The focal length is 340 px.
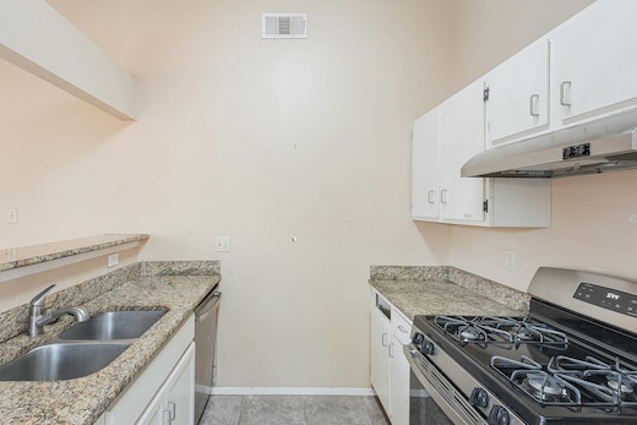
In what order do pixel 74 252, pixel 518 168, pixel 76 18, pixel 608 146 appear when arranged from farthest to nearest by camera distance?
pixel 76 18
pixel 74 252
pixel 518 168
pixel 608 146

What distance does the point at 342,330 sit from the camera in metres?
2.77

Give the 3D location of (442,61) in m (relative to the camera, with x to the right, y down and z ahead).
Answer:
(0.98, -1.21, 2.80)

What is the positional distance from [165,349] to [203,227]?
1286mm

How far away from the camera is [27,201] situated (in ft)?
8.23

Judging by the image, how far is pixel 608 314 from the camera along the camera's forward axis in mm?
1417

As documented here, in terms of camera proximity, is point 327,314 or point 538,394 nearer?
point 538,394

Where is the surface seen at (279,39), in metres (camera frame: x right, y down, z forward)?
(-0.32, -1.38, 2.67)

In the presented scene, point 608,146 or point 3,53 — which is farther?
point 3,53

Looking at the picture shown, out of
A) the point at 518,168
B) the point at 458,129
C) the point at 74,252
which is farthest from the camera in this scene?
the point at 458,129

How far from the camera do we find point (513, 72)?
62.7 inches

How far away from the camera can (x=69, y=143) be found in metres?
2.52

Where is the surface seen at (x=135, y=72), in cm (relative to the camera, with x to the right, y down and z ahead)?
(-148, -112, 258)

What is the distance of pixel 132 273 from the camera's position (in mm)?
2483

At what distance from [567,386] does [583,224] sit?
0.86 meters

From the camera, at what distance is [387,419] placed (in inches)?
96.1

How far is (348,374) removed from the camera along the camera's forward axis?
2.76 m

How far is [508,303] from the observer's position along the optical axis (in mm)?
2115

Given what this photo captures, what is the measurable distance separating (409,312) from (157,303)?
142 centimetres

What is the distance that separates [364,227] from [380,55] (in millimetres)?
1379

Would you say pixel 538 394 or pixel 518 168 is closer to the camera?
pixel 538 394

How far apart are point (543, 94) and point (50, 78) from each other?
233 cm

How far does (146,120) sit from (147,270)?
119 cm
